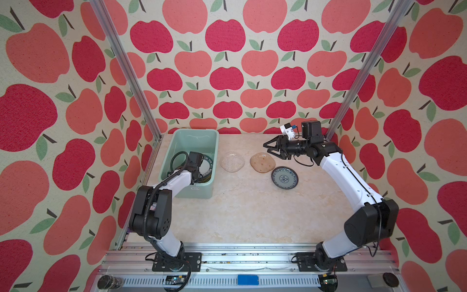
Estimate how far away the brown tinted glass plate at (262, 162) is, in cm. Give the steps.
Endpoints: (254, 154), (271, 170)
True size ≈ 14.0 cm
Apparent size = √((271 − 254)² + (170 − 154)²) = 23 px
Focal length ≈ 180 px
Depth = focal length × true size ÷ apparent size = 180 × 14.0 ÷ 23 = 109.6 cm
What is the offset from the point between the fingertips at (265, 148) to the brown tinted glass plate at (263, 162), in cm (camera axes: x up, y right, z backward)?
-8.3, 4.5, -32.4
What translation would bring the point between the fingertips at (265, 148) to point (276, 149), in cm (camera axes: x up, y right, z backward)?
-0.6, 2.7, 7.9
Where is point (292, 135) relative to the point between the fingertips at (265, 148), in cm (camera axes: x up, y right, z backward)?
5.3, 10.4, 3.2
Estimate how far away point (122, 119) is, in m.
0.889
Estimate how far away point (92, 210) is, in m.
0.695
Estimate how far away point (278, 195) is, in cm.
95.9
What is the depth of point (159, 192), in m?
0.511
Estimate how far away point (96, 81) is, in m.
0.712
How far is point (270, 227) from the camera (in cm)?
84.7
